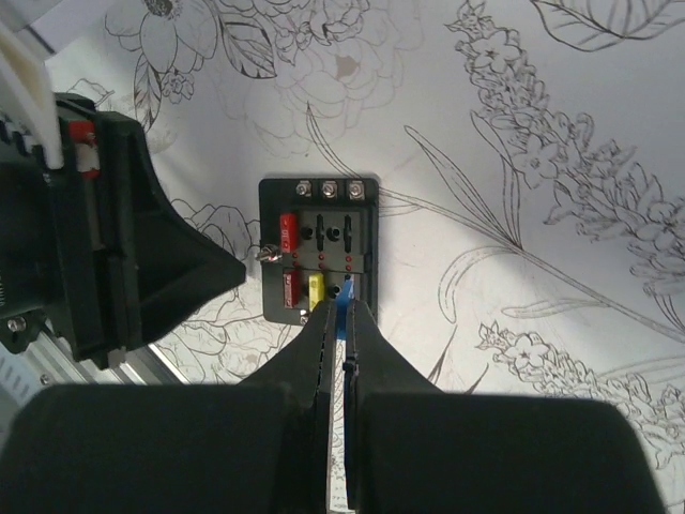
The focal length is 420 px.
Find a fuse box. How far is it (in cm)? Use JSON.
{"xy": [317, 222], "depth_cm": 21.6}
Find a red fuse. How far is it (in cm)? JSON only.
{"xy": [289, 220], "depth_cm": 21.3}
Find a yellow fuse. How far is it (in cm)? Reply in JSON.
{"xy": [317, 289], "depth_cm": 21.8}
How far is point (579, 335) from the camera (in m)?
0.201
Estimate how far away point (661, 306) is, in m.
0.187
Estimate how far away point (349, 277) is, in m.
0.215
